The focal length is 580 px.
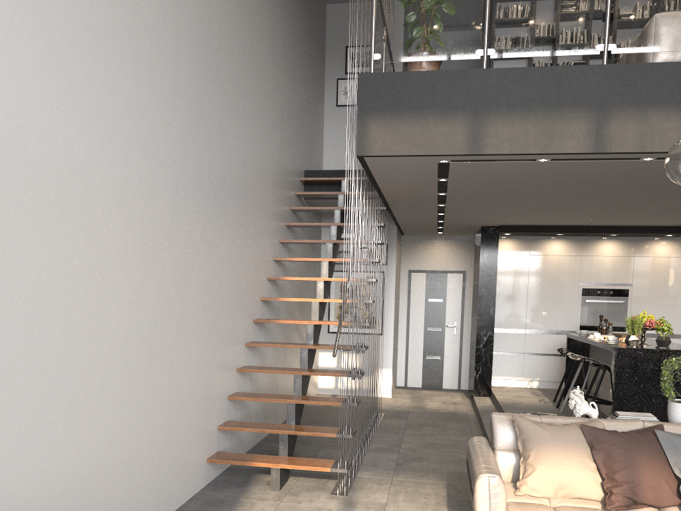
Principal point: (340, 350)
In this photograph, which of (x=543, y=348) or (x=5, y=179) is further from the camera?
(x=543, y=348)

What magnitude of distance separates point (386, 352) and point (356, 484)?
4.37 metres

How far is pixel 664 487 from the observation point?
346 cm

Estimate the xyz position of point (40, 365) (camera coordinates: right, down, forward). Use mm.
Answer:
(-1409, 72, 2738)

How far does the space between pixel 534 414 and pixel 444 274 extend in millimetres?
6007

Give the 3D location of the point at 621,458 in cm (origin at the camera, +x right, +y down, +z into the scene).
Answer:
(170, 66, 352)

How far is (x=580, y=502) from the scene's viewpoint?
3539mm

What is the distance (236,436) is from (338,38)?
6.50 m

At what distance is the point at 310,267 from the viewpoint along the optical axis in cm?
842

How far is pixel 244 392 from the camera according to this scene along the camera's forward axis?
5435mm

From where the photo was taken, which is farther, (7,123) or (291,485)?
(291,485)

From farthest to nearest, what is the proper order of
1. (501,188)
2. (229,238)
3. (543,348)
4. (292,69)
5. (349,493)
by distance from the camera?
(543,348)
(292,69)
(501,188)
(229,238)
(349,493)

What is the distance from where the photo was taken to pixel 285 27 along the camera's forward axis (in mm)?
6633

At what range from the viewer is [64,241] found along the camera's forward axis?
9.42 feet

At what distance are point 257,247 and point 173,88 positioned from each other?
212cm

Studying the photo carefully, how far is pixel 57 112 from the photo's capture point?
110 inches

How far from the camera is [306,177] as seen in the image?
7577mm

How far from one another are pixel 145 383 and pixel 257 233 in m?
2.63

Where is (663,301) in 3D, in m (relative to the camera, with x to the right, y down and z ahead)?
(4.73, -0.71, 8.52)

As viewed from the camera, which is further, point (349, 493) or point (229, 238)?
point (229, 238)

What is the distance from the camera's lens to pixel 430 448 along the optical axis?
6.16 metres

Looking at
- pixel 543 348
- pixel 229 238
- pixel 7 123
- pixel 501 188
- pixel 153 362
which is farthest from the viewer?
pixel 543 348

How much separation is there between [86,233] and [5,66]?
0.84 m
